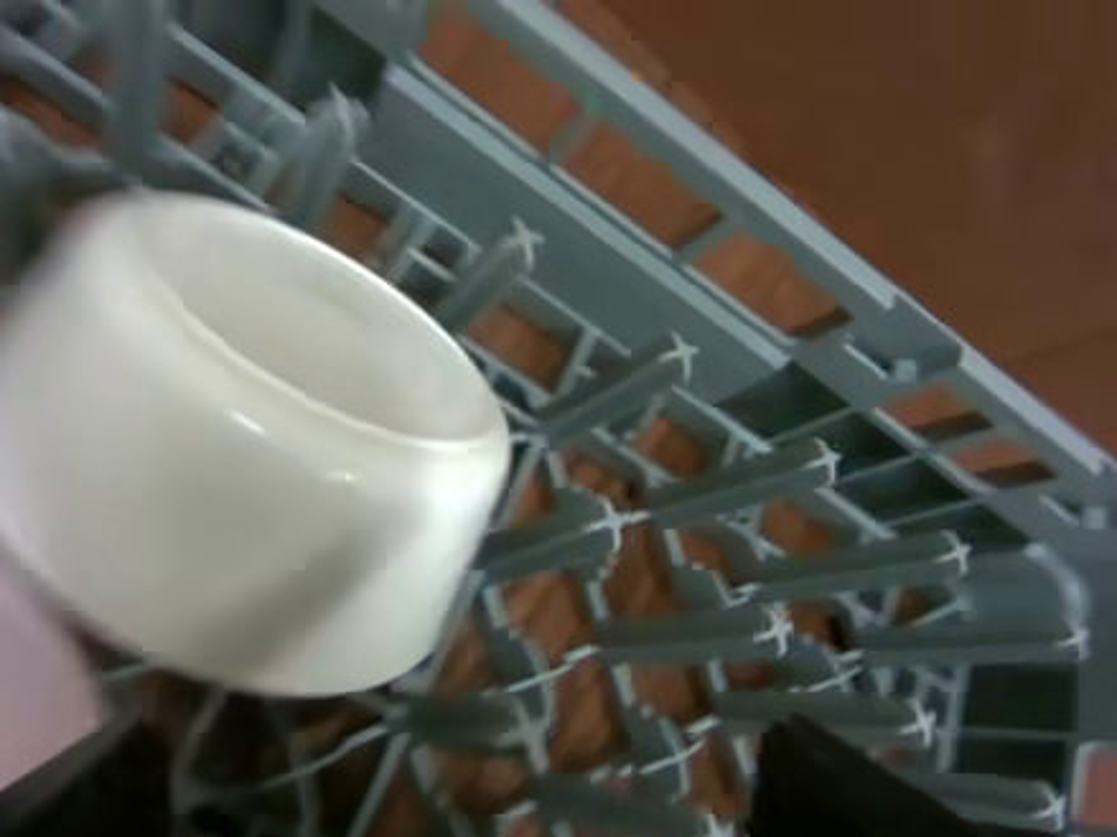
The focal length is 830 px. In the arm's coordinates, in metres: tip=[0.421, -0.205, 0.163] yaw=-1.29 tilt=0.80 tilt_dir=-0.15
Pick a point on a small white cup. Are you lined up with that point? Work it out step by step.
Small white cup: at (240, 446)
Spot straight below the gripper: (251, 716)
Error right in the image ~ -0.022 m
Error up in the image ~ 0.047 m
Image right, in the arm's axes = (cos(yaw), sin(yaw)) = (cos(-1.29), sin(-1.29)) = (0.277, -0.961)
Image up, in the arm's axes = (-sin(yaw), cos(yaw)) = (0.961, 0.277)
Move = error right * image right + error up * image up = -0.022 * (0.277, -0.961) + 0.047 * (0.961, 0.277) = (0.039, 0.034) m
Target = tip + move = (0.421, -0.205) + (0.039, 0.034) = (0.460, -0.171) m
Length of the move = sqrt(0.039**2 + 0.034**2) = 0.052 m
Lined up (within 0.02 m)? 0.052 >= 0.02, so no
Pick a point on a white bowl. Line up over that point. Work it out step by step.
White bowl: at (291, 522)
Spot straight below the gripper: (251, 716)
Error right in the image ~ -0.012 m, ignoring height (the point only appears right of the landing spot because of the viewpoint)
Error up in the image ~ 0.036 m
Image right, in the arm's axes = (cos(yaw), sin(yaw)) = (cos(-1.29), sin(-1.29)) = (0.277, -0.961)
Image up, in the arm's axes = (-sin(yaw), cos(yaw)) = (0.961, 0.277)
Move = error right * image right + error up * image up = -0.012 * (0.277, -0.961) + 0.036 * (0.961, 0.277) = (0.031, 0.022) m
Target = tip + move = (0.421, -0.205) + (0.031, 0.022) = (0.452, -0.183) m
Length of the move = sqrt(0.031**2 + 0.022**2) = 0.038 m
Lined up to begin with (within 0.02 m)? 0.038 >= 0.02, so no
